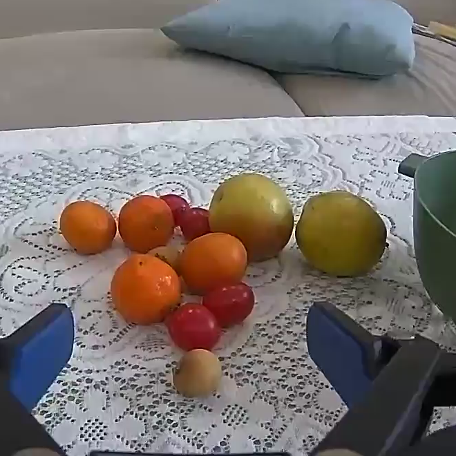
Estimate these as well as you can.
Which is more compact in actual size, the small tan round fruit seen at (197, 372) or the yellow-green citrus fruit seen at (340, 234)?
[A] the yellow-green citrus fruit
[B] the small tan round fruit
B
Toward the yellow-green citrus fruit seen at (340, 234) in the image: is the small tan round fruit seen at (197, 372) moved up or down?
[A] down
[B] up
B
From the yellow-green citrus fruit seen at (340, 234) to the large yellow-green apple seen at (251, 215): what is the 3D move in camera-relative left/right, up/down and forward/back?
[A] left: 64mm / up: 13mm / forward: 12mm
[B] right: 64mm / up: 13mm / forward: 12mm
A
With the gripper camera fixed, should the pale blue cushion seen at (298, 32) be shifted right or left to centre it horizontally?
[A] right
[B] left
B
